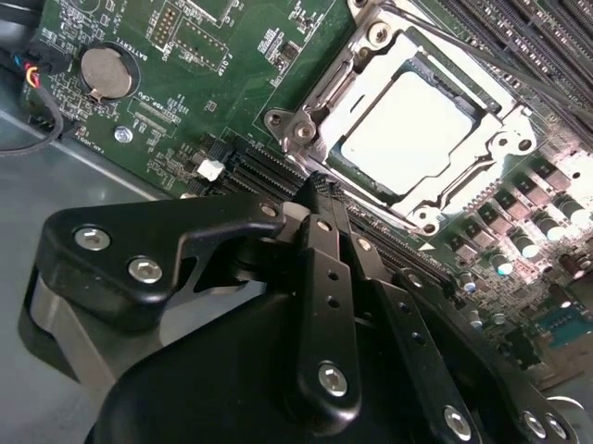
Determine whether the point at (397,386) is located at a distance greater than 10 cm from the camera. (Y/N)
N
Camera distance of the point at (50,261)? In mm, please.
About 66 mm.
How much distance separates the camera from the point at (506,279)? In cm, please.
20.2 cm from the camera.
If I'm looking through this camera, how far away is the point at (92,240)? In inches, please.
Estimated at 2.7 in.
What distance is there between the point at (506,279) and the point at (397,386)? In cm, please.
approx 16.0 cm
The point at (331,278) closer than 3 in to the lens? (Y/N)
N
